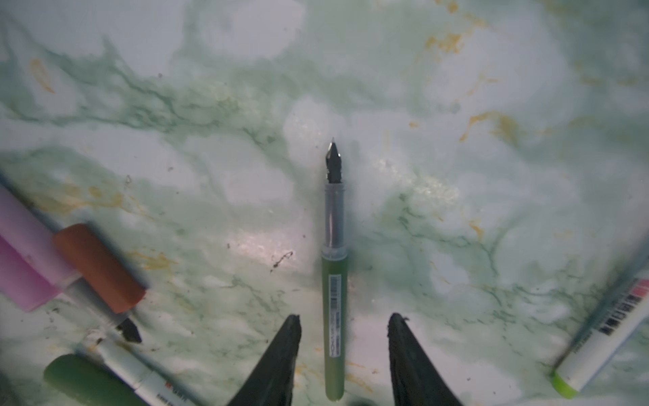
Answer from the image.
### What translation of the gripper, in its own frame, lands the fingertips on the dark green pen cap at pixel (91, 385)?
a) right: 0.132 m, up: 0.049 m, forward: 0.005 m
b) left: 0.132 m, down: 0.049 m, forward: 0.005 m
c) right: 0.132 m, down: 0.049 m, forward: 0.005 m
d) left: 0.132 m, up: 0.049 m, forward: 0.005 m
b

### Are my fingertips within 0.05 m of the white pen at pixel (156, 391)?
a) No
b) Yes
a

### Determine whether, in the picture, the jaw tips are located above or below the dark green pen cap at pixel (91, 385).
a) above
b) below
a

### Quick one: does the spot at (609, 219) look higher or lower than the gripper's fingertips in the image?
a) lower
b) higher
b

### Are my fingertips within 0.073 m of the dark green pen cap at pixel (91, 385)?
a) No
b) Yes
a

